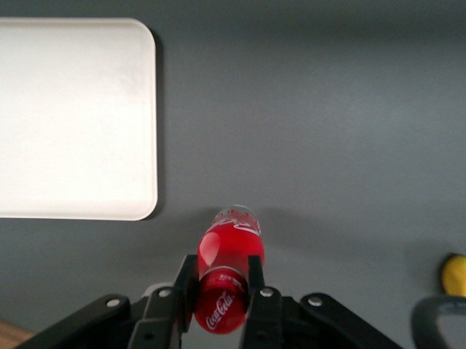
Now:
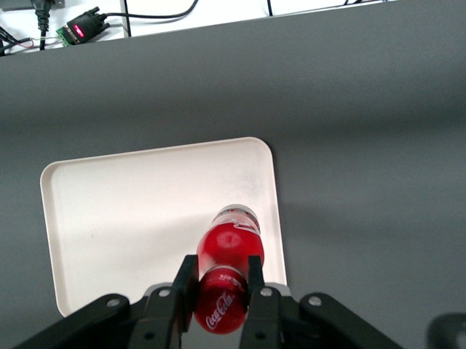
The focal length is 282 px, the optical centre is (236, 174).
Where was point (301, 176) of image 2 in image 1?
[190, 76]
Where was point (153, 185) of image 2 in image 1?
[16, 66]
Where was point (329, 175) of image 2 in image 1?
[221, 78]
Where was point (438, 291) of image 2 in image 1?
[328, 226]
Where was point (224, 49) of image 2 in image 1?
out of view
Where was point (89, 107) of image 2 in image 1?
out of view
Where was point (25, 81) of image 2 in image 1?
out of view
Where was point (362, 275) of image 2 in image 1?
[247, 199]
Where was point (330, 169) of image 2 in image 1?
[223, 72]
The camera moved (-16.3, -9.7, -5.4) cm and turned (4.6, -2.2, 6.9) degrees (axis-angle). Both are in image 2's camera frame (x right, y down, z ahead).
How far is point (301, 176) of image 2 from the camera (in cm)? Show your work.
Match in image 1: (190, 76)
Lens distortion: small
Corrected for the turn = (190, 76) rotated by (-4.6, 2.2, -6.9) degrees = (192, 107)
Disparity in x = 192 - 301 = -109 px
Pixels from centre = 192 - 236 = -44 px
Depth = (focal length × move right - pixels from centre × move ahead) / disparity = (282 × (-16.3) - (-44) × (-5.4)) / (-109) = (-4596.6 - 237.6) / (-109) = -4834.2 / (-109) = 44.4 cm
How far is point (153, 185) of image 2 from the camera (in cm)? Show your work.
Match in image 1: (16, 66)
Lens distortion: small
Corrected for the turn = (16, 66) rotated by (-4.6, 2.2, -6.9) degrees = (28, 119)
Disparity in x = 28 - 153 = -125 px
Pixels from centre = 28 - 236 = -208 px
Depth = (focal length × move right - pixels from centre × move ahead) / disparity = (282 × (-16.3) - (-208) × (-5.4)) / (-125) = (-4596.6 - 1123.2) / (-125) = -5719.8 / (-125) = 45.8 cm
